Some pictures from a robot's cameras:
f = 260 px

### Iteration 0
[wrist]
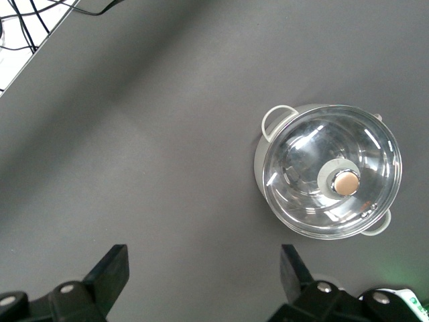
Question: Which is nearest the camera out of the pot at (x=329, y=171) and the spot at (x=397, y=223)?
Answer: pot at (x=329, y=171)


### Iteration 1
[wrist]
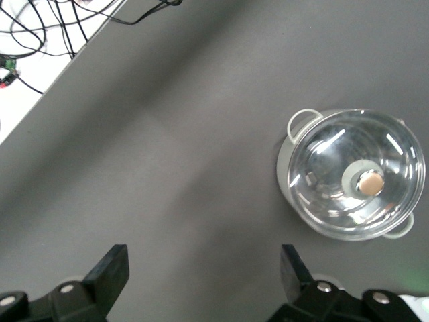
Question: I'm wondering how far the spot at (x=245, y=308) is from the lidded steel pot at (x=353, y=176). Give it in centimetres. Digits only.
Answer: 45.5

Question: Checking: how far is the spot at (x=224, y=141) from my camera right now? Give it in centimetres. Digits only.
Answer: 60.5

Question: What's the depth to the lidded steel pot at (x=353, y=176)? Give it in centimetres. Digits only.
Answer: 41.9

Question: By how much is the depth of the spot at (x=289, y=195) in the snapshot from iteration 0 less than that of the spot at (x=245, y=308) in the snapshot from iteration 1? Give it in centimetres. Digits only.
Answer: 14.4

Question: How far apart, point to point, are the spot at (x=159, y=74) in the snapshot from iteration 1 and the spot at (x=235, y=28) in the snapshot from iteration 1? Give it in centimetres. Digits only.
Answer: 19.8

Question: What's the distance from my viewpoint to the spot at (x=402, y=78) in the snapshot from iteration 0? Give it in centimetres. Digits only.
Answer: 54.5

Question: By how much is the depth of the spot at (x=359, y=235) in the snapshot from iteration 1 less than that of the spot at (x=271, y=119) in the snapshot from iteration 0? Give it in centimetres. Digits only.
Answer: 9.7

